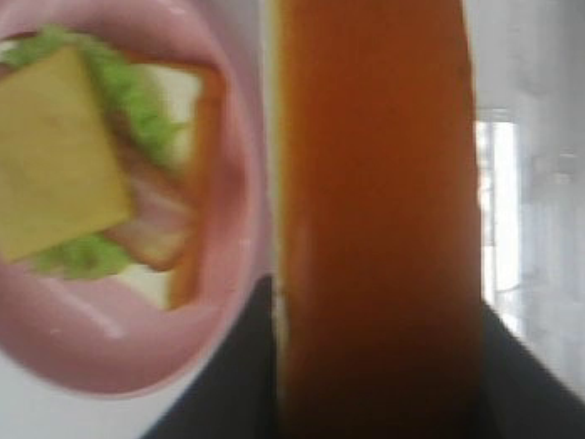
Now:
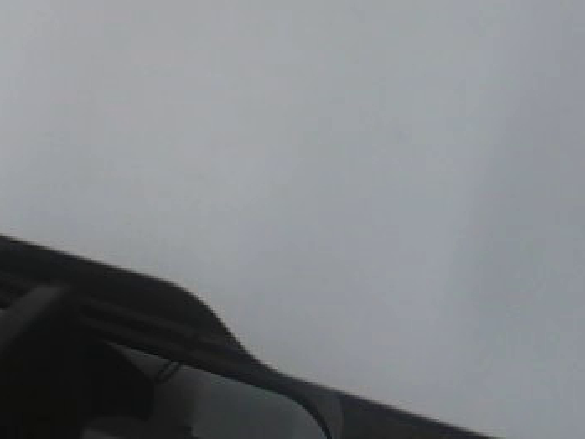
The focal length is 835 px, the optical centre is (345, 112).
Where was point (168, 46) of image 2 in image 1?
out of view
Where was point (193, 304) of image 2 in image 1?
out of view
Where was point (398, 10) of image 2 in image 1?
out of view
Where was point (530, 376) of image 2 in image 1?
out of view
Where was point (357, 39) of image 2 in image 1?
out of view
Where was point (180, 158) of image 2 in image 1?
out of view
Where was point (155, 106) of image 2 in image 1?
out of view
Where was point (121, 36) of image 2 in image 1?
out of view
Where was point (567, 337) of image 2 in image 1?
out of view
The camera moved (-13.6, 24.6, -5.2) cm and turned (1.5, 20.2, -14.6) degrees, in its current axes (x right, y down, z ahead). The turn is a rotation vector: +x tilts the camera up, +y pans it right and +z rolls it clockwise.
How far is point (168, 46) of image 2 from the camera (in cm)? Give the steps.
Match in image 1: out of view, so can't triangulate
Depth: about 37.4 cm
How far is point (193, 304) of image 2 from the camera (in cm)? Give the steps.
Match in image 1: out of view, so can't triangulate
Depth: about 42.0 cm
